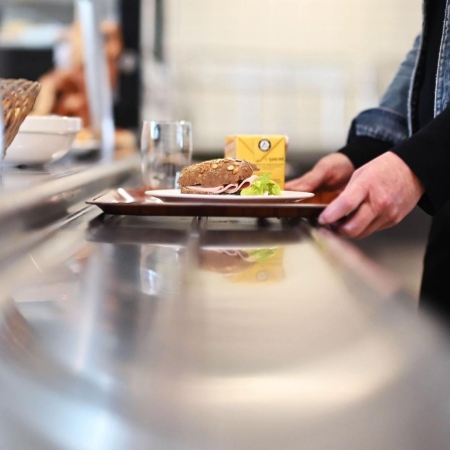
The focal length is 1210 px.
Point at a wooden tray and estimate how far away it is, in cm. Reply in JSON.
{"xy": [197, 208], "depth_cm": 148.2}
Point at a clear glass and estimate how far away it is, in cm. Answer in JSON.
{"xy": [165, 153], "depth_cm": 199.6}
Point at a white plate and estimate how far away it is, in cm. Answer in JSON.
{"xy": [226, 199], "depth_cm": 150.4}
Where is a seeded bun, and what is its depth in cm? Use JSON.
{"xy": [215, 173], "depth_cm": 156.4}
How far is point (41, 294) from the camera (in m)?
1.06
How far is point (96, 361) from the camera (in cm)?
92.8
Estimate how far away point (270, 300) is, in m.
1.05
